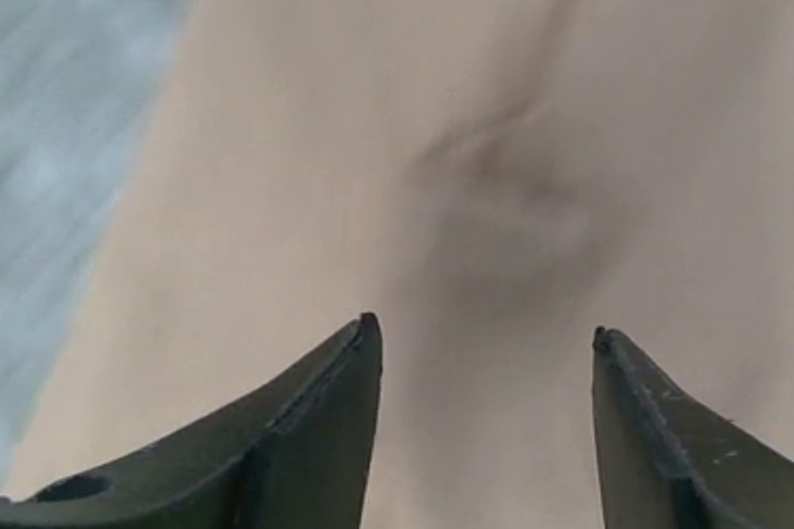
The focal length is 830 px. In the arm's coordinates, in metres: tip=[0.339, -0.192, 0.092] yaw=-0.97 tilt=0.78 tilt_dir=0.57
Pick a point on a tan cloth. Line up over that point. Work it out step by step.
Tan cloth: pixel (578, 32)
Going straight down, the gripper lands at: (491, 282)
Error right in the image ~ 0.023 m
Error up in the image ~ 0.068 m
Image right, in the arm's axes = (cos(yaw), sin(yaw)) = (cos(-0.97), sin(-0.97)) = (0.565, -0.825)
Image up, in the arm's axes = (-sin(yaw), cos(yaw)) = (0.825, 0.565)
Move = error right * image right + error up * image up = 0.023 * (0.565, -0.825) + 0.068 * (0.825, 0.565) = (0.069, 0.019) m
New position = tip + move = (0.339, -0.192) + (0.069, 0.019) = (0.408, -0.173) m
Distance to move = sqrt(0.069**2 + 0.019**2) = 0.072 m
Already lined up (within 0.02 m)? 0.072 >= 0.02, so no
